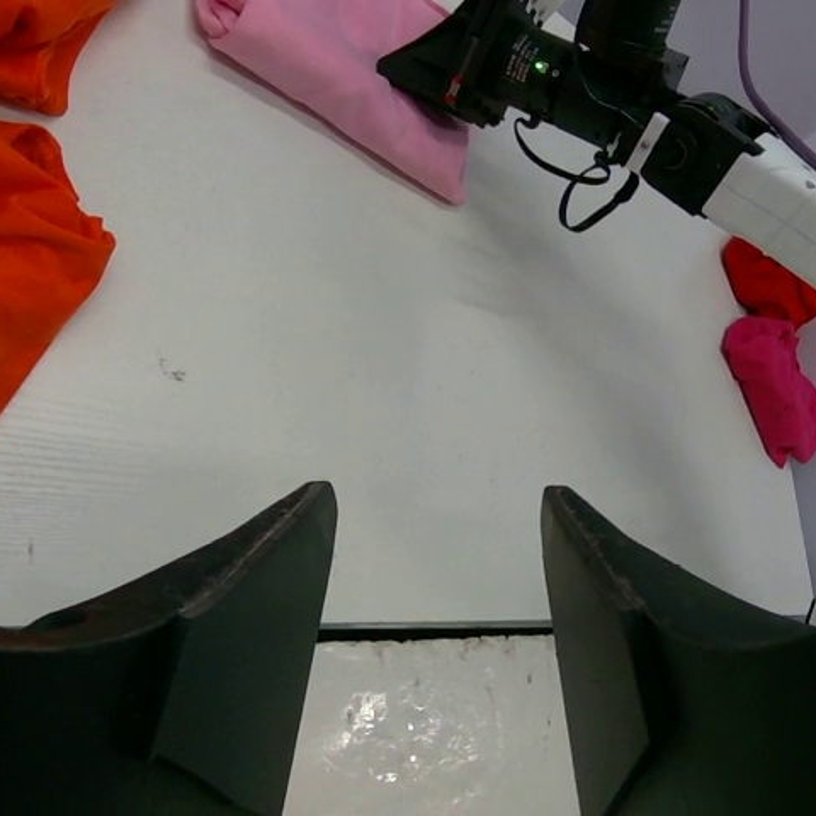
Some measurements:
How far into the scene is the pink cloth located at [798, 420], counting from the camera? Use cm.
84.1 cm.

